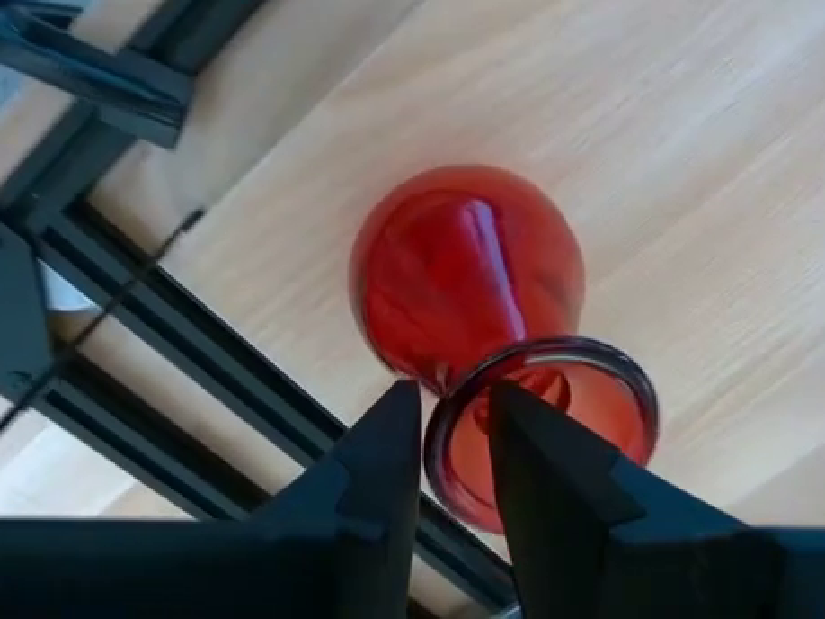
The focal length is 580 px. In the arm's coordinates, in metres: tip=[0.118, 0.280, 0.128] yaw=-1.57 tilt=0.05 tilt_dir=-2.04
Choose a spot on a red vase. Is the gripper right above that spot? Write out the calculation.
Red vase: pixel (466, 252)
Where the gripper would land: (450, 402)
Gap right in the picture ~ 0.009 m
Gap up in the picture ~ 0.018 m
Picture right, in the arm's axes = (cos(yaw), sin(yaw)) = (cos(-1.57), sin(-1.57)) = (0.001, -1.000)
Picture up, in the arm's axes = (-sin(yaw), cos(yaw)) = (1.000, 0.001)
Move = gap right * picture right + gap up * picture up = 0.009 * (0.001, -1.000) + 0.018 * (1.000, 0.001) = (0.018, -0.009) m
New position = tip + move = (0.118, 0.280) + (0.018, -0.009) = (0.136, 0.271) m
Length of the move = sqrt(0.018**2 + (-0.009)**2) = 0.02012 m
Lined up (within 0.02 m)? 0.02012 >= 0.02, so no
